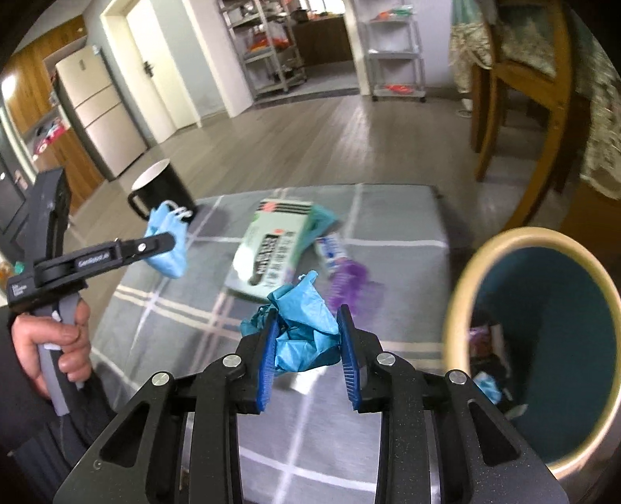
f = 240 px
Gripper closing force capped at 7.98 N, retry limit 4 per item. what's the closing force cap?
7.98 N
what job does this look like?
Clearing rubbish off the table.
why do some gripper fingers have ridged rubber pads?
The ridges and rubber add friction so held items are less likely to slip.
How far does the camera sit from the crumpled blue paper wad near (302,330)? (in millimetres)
About 111 mm
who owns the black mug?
Can't tell from the photo.
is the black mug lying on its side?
No, it's upright.
